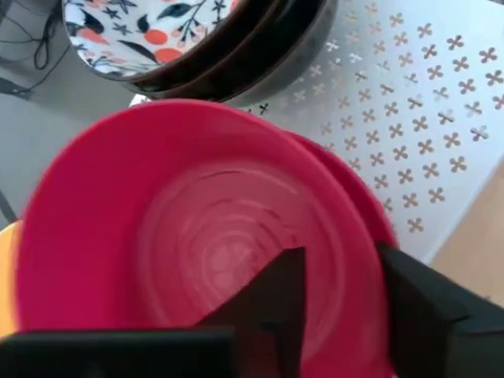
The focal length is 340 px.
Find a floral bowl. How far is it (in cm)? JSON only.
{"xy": [143, 30], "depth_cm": 16.2}
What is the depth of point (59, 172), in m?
0.099
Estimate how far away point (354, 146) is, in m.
0.163
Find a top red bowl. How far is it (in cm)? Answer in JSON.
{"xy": [173, 252], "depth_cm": 12.3}
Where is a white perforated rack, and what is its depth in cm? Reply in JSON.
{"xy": [437, 125], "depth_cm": 15.0}
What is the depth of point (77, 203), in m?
0.107
